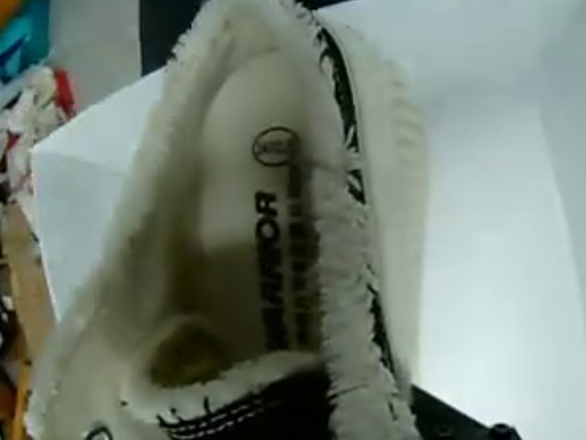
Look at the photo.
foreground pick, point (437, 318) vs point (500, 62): Point (500, 62)
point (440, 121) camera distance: 26.7 centimeters
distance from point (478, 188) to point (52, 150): 26.5 centimeters
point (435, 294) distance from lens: 26.5 centimeters
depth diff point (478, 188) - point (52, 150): 6.2 centimeters
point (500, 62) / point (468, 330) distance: 18.1 centimeters
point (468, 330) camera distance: 26.1 centimeters
